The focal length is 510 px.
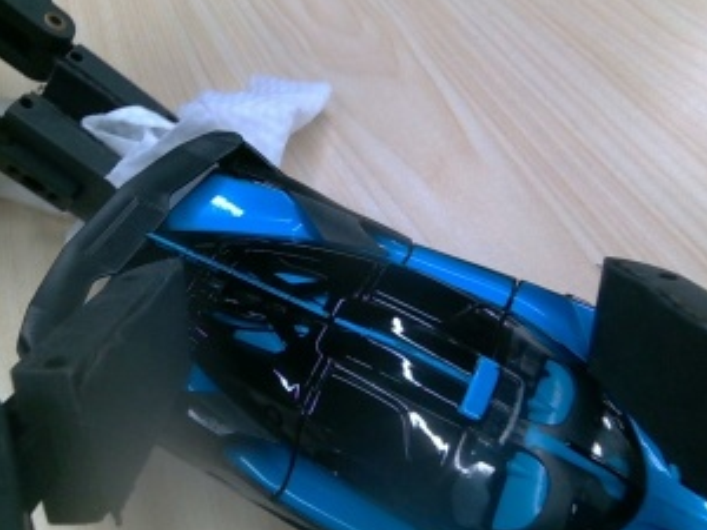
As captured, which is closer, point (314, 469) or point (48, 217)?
point (314, 469)

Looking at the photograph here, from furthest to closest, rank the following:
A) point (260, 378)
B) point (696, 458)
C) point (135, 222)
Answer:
point (135, 222) → point (260, 378) → point (696, 458)

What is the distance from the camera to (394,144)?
6.67 inches

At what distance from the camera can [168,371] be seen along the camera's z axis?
0.075 m

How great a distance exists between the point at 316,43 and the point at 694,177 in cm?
14.1

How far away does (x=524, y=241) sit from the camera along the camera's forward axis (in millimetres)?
147

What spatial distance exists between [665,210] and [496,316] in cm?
8.5

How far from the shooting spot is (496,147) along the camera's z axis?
0.168 meters

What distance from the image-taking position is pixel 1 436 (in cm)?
5.0

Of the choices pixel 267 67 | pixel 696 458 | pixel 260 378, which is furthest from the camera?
pixel 267 67

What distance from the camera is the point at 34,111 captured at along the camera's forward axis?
11.8cm

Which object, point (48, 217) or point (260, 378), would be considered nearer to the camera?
point (260, 378)

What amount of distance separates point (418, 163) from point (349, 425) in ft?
0.324

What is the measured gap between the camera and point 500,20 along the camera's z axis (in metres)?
0.206

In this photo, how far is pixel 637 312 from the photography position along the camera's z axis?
80 mm

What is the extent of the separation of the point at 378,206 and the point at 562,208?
5.5 cm

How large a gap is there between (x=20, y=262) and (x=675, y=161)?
202 millimetres

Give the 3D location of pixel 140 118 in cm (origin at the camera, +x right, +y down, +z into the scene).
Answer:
(-5.5, -3.8, 13.1)

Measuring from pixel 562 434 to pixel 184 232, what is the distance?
0.290 feet

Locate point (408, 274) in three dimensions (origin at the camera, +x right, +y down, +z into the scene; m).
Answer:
(0.011, 0.002, 0.105)

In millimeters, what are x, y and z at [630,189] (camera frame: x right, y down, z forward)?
(84, -23, 156)

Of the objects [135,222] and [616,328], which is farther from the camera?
[135,222]

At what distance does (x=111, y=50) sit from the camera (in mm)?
204
